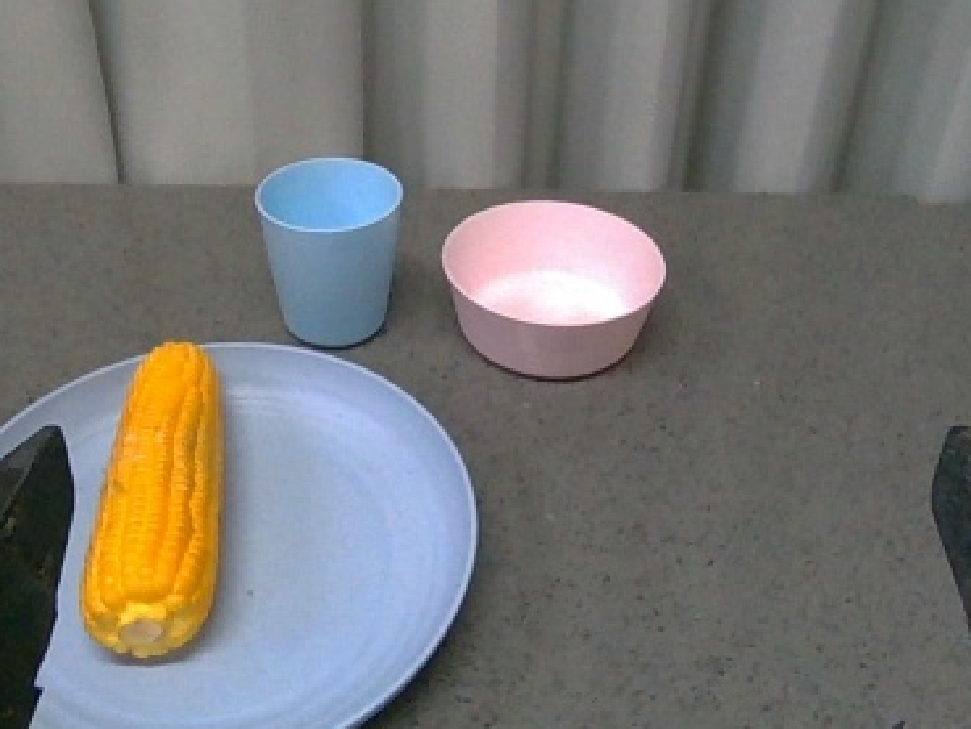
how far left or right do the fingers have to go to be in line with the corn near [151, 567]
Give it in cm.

Left by 9.8 centimeters.

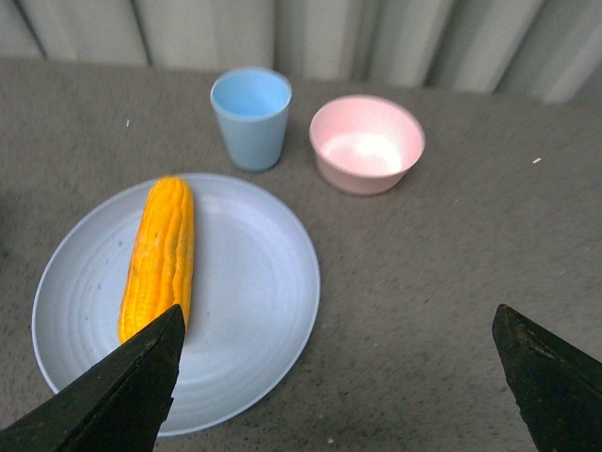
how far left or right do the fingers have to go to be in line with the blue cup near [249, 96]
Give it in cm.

Left by 6.4 centimeters.

